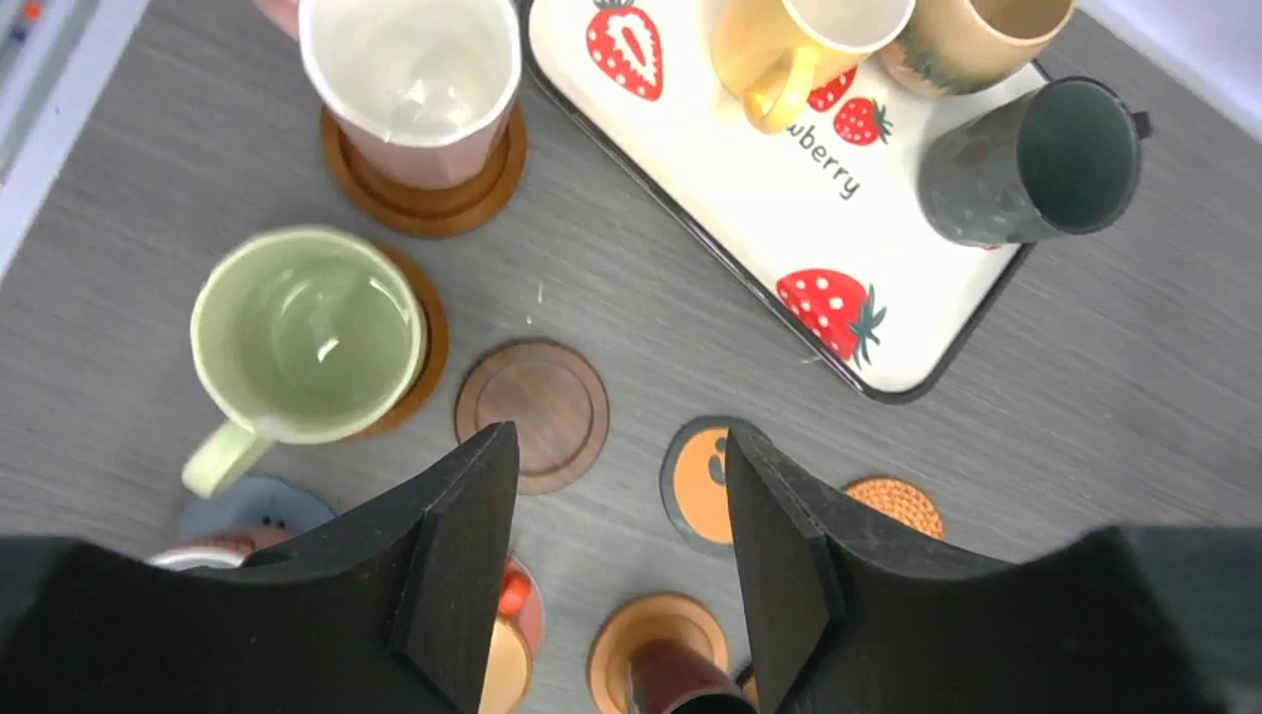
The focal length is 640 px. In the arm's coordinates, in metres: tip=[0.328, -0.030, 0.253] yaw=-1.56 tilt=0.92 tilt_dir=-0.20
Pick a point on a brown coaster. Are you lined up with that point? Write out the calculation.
Brown coaster: at (532, 386)
Spot straight below the gripper: (515, 399)
Gap right in the picture ≈ 0.009 m
Gap up in the picture ≈ 0.008 m
Picture right, in the arm's axes = (cos(yaw), sin(yaw)) = (cos(-1.56), sin(-1.56)) = (0.011, -1.000)
Picture up, in the arm's axes = (-sin(yaw), cos(yaw)) = (1.000, 0.011)
Move = gap right × picture right + gap up × picture up = 0.009 × (0.011, -1.000) + 0.008 × (1.000, 0.011) = (0.008, -0.009) m
Goal = tip + move = (0.328, -0.030) + (0.008, -0.009) = (0.336, -0.039) m
Distance to move = √(0.008² + (-0.009)²) = 0.012 m
Lined up (within 0.02 m)? 0.012 < 0.02, so yes
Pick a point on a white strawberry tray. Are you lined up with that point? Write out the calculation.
White strawberry tray: at (799, 207)
Spot straight below the gripper: (515, 399)
Gap right in the picture ≈ 0.181 m
Gap up in the picture ≈ 0.123 m
Picture right, in the arm's axes = (cos(yaw), sin(yaw)) = (cos(-1.56), sin(-1.56)) = (0.011, -1.000)
Picture up, in the arm's axes = (-sin(yaw), cos(yaw)) = (1.000, 0.011)
Move = gap right × picture right + gap up × picture up = 0.181 × (0.011, -1.000) + 0.123 × (1.000, 0.011) = (0.125, -0.180) m
Goal = tip + move = (0.328, -0.030) + (0.125, -0.180) = (0.453, -0.210) m
Distance to move = √(0.125² + (-0.180)²) = 0.219 m
Lined up (within 0.02 m)? 0.219 ≥ 0.02, so no
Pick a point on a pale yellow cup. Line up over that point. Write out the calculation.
Pale yellow cup: at (786, 43)
Spot straight below the gripper: (515, 399)
Gap right in the picture ≈ 0.122 m
Gap up in the picture ≈ 0.178 m
Picture right, in the arm's axes = (cos(yaw), sin(yaw)) = (cos(-1.56), sin(-1.56)) = (0.011, -1.000)
Picture up, in the arm's axes = (-sin(yaw), cos(yaw)) = (1.000, 0.011)
Move = gap right × picture right + gap up × picture up = 0.122 × (0.011, -1.000) + 0.178 × (1.000, 0.011) = (0.179, -0.120) m
Goal = tip + move = (0.328, -0.030) + (0.179, -0.120) = (0.507, -0.150) m
Distance to move = √(0.179² + (-0.120)²) = 0.216 m
Lined up before moving (within 0.02 m)? 0.216 ≥ 0.02, so no
